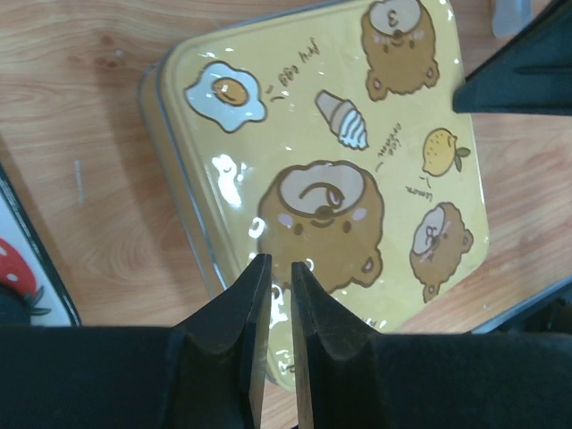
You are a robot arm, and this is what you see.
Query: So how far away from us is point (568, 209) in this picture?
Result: Roughly 47.1 cm.
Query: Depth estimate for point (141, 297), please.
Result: I'd estimate 22.1 cm.
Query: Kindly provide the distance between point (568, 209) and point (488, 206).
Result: My estimate is 17.0 cm.
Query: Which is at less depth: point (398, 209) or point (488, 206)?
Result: Point (398, 209).
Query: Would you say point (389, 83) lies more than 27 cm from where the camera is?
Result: no
